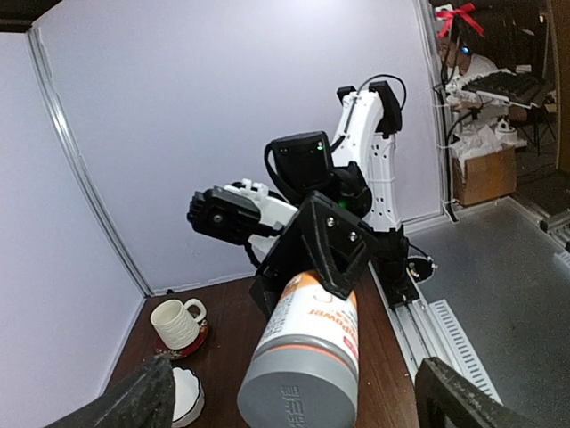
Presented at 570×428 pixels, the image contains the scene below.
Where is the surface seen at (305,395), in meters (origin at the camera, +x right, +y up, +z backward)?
(0.005, -0.067, -0.104)

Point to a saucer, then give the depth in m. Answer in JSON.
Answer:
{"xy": [191, 348], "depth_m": 0.634}

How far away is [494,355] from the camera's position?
41.6 centimetres

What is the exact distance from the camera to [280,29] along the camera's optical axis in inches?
24.05

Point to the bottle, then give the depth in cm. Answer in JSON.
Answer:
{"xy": [307, 352], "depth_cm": 11.6}

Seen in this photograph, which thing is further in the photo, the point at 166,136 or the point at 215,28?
the point at 166,136

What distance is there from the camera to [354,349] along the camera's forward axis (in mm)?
136

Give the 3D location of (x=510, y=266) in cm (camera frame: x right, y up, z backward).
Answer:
(51.0, -10.0, -57.2)

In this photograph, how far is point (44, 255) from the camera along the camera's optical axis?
22.19 inches

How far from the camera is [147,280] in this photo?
945mm

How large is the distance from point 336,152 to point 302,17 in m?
0.432

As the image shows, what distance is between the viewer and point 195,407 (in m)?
0.466

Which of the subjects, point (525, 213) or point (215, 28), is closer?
point (215, 28)

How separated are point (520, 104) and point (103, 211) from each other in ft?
3.753

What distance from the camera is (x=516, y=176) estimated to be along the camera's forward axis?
779 millimetres

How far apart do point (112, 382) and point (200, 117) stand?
71.7cm

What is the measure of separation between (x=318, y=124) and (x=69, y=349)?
843 millimetres

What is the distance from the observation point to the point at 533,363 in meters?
0.365

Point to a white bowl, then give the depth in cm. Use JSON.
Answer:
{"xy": [185, 392], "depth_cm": 49.0}
